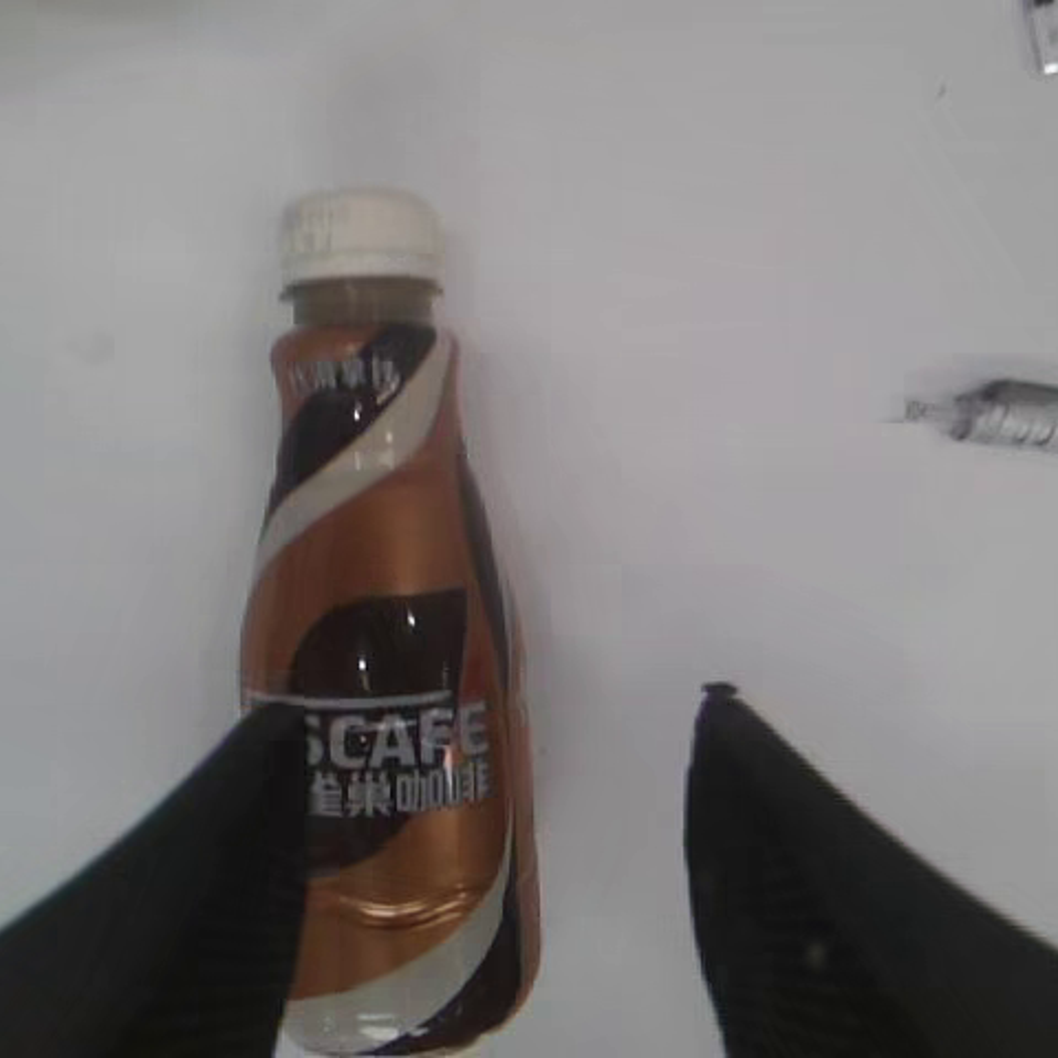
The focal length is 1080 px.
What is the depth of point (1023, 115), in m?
0.251
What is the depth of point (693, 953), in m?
0.259
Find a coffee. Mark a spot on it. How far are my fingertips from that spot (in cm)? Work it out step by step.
Where the fingertips would meet: pixel (502, 778), depth ≈ 12.0 cm
Coffee: pixel (389, 686), depth ≈ 19.5 cm
Forward = object depth − fingertip depth = 19.5 − 12.0 = 7.5 cm
Right of the fingertips ≈ -1.9 cm
Down from the fingertips ≈ 0.3 cm
Straight-line distance = √(forward² + right² + down²) = √(7.5² + (-1.9)² + 0.3²) = 7.7 cm
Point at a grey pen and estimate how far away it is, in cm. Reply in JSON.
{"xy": [1054, 426], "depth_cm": 24.6}
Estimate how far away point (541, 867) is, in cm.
25.6
